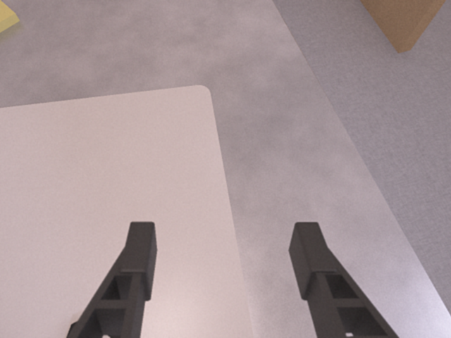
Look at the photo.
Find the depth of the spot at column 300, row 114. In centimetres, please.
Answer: In camera coordinates, the spot at column 300, row 114 has a depth of 30.3 centimetres.
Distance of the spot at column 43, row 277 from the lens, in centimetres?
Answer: The spot at column 43, row 277 has a depth from the camera of 23.5 centimetres.
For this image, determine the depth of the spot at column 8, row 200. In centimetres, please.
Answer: In camera coordinates, the spot at column 8, row 200 has a depth of 25.7 centimetres.
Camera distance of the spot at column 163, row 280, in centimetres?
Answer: The spot at column 163, row 280 sits 23.7 centimetres from the camera.
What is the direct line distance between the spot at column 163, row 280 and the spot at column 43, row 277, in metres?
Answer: The distance from the spot at column 163, row 280 to the spot at column 43, row 277 is 0.085 metres.
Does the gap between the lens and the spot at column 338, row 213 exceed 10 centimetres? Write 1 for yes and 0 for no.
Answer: 1
